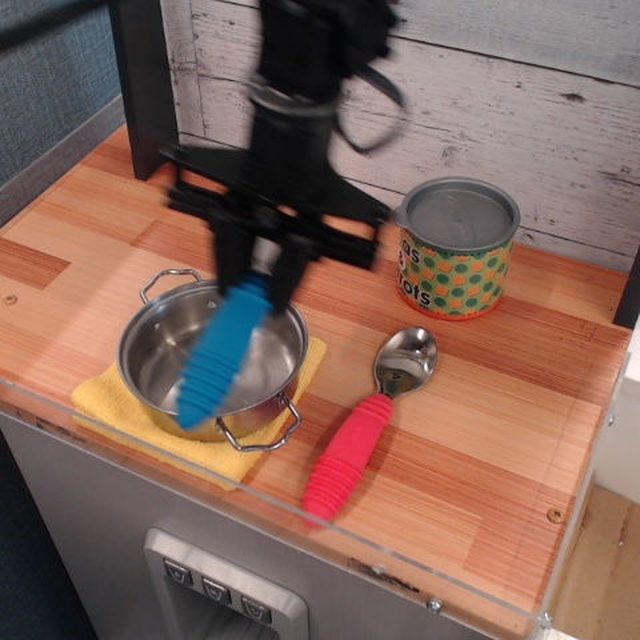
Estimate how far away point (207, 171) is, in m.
0.351
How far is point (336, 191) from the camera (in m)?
0.353
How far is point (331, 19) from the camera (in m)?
0.291
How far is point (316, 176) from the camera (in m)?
0.355
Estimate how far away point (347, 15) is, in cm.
28.4
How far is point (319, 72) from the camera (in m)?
0.303
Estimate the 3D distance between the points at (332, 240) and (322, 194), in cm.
2.2
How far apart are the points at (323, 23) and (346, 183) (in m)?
0.084
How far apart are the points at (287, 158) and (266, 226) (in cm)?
4.2
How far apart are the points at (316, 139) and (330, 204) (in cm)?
3.2
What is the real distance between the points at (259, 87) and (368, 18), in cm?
4.9
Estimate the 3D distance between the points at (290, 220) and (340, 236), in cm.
2.4
